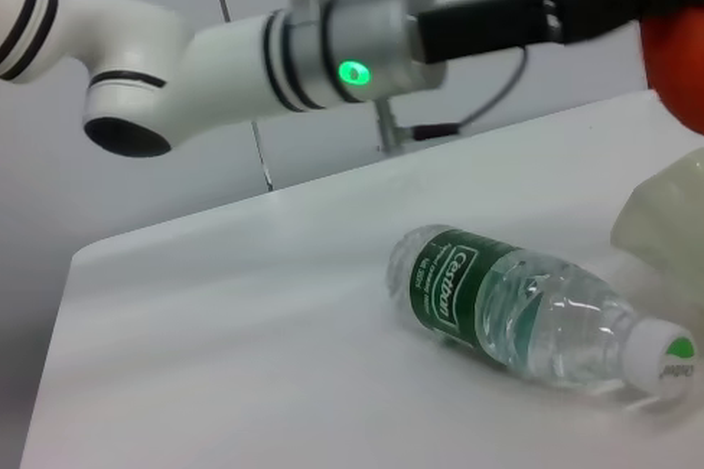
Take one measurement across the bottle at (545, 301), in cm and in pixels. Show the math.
Actual size ≈ 6.1 cm
Edges: (524, 377), (558, 259)
Size in pixels = sqrt((558 - 524)^2 + (377 - 259)^2) = 123 px
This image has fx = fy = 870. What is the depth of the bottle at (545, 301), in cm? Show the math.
Distance = focal length * actual size / size in pixels = 870 * 6.1 / 123 = 43.1 cm
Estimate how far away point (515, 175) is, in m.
0.75
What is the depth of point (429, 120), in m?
0.89
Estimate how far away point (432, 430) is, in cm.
42.4
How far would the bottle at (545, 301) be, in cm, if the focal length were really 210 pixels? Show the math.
Distance = focal length * actual size / size in pixels = 210 * 6.1 / 123 = 10.4 cm
